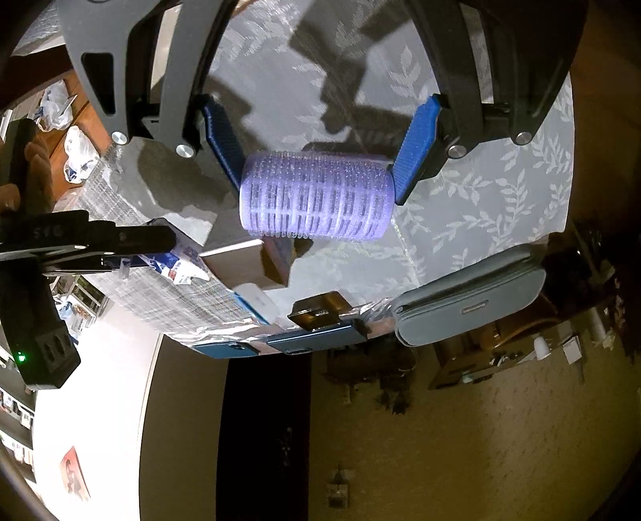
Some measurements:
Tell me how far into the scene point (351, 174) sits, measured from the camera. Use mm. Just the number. 100
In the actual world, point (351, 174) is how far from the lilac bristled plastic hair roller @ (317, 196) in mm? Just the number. 18
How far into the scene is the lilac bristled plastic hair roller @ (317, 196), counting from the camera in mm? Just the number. 100
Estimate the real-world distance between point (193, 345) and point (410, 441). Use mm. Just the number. 1517
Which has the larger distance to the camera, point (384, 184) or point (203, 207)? point (203, 207)
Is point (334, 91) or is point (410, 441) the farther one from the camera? point (410, 441)
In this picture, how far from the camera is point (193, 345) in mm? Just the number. 460
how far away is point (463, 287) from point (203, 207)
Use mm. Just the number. 287
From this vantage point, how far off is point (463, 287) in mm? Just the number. 252
